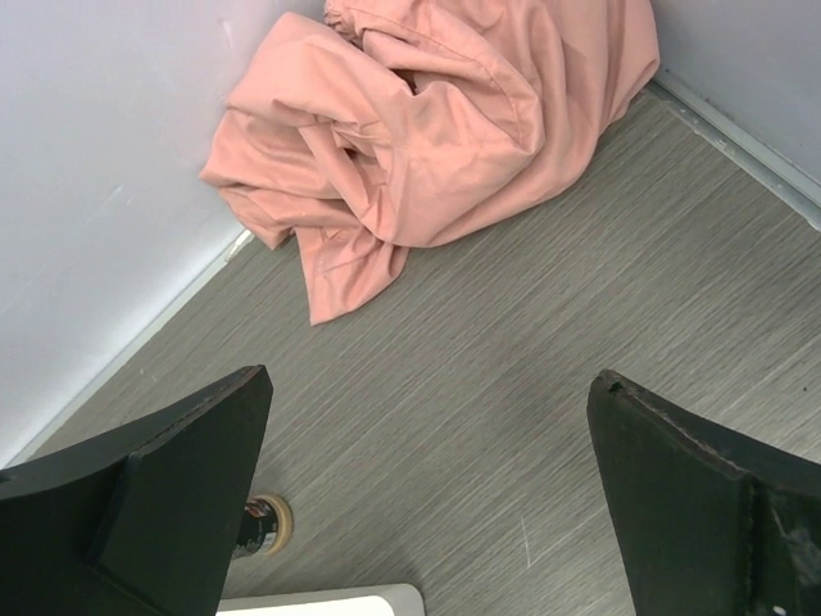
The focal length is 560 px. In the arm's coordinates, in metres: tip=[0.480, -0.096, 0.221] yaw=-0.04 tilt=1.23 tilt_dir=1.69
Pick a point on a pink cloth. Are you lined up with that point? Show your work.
Pink cloth: pixel (420, 112)
Where the gripper would land, going straight down: (568, 445)
Error right in the image ≈ -0.046 m
Error up in the image ≈ 0.168 m
Image right, in the arm's axes = (cos(yaw), sin(yaw)) = (cos(-0.04), sin(-0.04)) = (0.999, -0.040)
Image up, in the arm's axes = (-sin(yaw), cos(yaw)) = (0.040, 0.999)
Move = error right × image right + error up × image up = -0.046 × (0.999, -0.040) + 0.168 × (0.040, 0.999) = (-0.039, 0.170) m
Target = tip + move = (0.480, -0.096) + (-0.039, 0.170) = (0.441, 0.074) m
Length of the move = √((-0.039)² + 0.170²) = 0.174 m
Lined up (within 0.02 m)? 0.174 ≥ 0.02, so no
